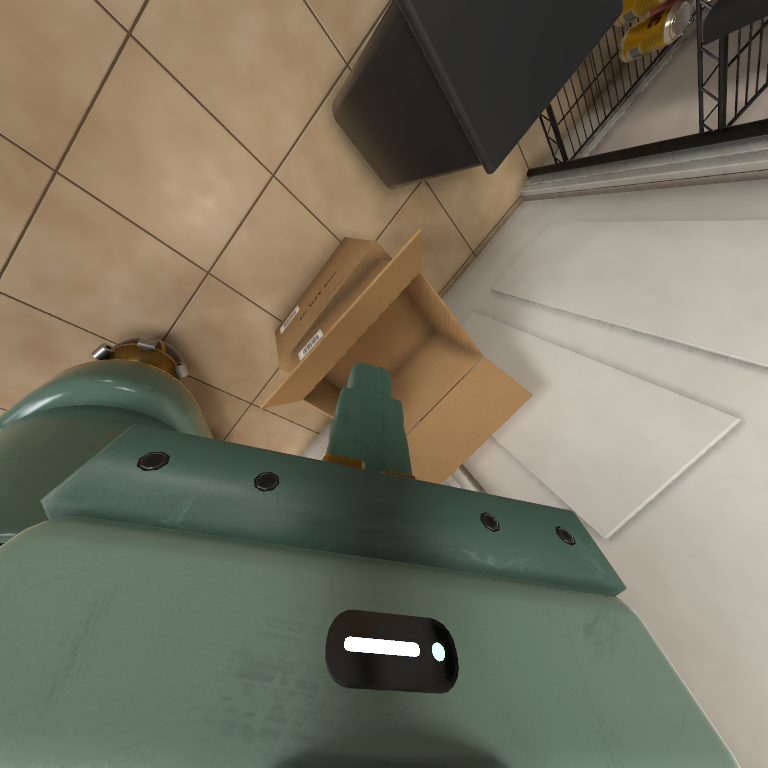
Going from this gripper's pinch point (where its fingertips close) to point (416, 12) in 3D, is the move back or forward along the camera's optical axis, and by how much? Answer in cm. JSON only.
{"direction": "forward", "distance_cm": 18.2}

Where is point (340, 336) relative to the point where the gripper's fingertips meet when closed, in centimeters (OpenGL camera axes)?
(-5.2, 6.5, -23.6)

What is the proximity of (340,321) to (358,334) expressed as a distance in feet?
0.342

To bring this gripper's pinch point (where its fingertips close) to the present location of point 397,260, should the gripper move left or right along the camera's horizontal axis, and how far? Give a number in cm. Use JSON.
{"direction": "right", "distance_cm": 2.6}

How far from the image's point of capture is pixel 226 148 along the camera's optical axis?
64.1cm

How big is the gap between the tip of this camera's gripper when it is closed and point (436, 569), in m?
0.109

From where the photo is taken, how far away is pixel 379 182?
0.784m

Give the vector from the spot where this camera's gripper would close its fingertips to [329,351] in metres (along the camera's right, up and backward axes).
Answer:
(-0.070, 0.045, -0.248)

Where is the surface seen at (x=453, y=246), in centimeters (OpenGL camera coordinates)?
(24.1, 47.6, -95.4)

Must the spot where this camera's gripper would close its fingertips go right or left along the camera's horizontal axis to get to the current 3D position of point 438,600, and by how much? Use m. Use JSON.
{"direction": "right", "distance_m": 0.018}

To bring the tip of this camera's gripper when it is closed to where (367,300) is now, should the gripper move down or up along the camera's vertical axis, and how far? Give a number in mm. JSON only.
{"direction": "up", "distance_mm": 109}

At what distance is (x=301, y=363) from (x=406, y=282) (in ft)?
0.704

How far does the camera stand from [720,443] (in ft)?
1.274

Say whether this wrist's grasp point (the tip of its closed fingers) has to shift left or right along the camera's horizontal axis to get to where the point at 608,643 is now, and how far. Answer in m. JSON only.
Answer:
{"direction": "right", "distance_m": 0.048}

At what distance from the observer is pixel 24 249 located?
1.969 feet

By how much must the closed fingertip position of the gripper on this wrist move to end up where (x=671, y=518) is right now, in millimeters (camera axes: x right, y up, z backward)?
(413, -191, -234)

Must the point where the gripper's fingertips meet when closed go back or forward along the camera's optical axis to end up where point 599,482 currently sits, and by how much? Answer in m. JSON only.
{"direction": "forward", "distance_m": 0.301}

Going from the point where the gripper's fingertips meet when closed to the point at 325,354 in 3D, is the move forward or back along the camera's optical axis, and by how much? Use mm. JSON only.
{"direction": "forward", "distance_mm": 244}

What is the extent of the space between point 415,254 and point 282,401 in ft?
0.919

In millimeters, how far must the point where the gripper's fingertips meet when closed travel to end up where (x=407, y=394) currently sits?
539
